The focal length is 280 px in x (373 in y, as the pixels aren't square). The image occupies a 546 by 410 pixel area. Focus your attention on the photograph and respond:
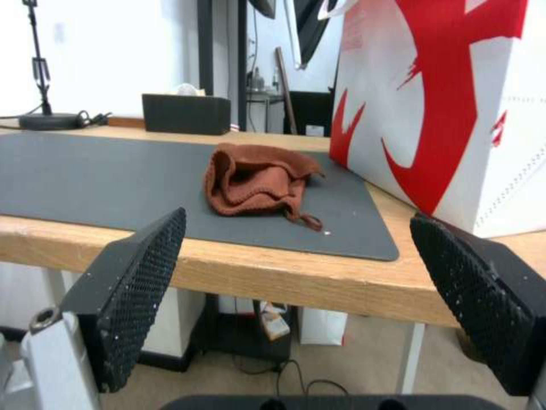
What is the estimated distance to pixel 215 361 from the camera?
4.002ft

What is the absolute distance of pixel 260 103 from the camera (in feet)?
6.437

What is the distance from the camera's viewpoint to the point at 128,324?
7.2 centimetres

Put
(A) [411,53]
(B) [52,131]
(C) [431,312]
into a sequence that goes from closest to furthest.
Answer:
(C) [431,312] < (A) [411,53] < (B) [52,131]

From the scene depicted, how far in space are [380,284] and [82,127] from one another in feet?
2.971

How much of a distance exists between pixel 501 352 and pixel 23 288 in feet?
5.248

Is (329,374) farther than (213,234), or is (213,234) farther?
(329,374)

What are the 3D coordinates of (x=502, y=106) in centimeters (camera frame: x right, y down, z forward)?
(21.6, -7.1, 26.1)

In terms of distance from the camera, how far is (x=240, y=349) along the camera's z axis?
1.178m

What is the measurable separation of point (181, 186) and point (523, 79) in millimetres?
390

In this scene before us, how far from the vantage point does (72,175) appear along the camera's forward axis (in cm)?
40.9

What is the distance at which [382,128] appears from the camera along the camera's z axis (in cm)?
40.6

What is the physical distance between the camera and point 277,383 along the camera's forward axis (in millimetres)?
1149

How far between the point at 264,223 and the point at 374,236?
0.114m

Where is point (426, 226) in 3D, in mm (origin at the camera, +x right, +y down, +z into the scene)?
(65, 7, 117)

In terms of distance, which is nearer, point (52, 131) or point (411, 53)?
point (411, 53)

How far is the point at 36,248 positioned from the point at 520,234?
505 mm

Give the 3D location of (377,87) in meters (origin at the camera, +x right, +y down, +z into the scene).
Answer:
(0.151, -0.130, 0.407)

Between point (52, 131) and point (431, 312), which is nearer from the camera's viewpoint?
point (431, 312)

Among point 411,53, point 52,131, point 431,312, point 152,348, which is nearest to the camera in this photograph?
point 431,312

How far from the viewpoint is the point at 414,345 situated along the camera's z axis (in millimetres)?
947

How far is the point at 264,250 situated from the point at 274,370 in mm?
1073

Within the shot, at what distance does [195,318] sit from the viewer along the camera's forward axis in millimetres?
1261
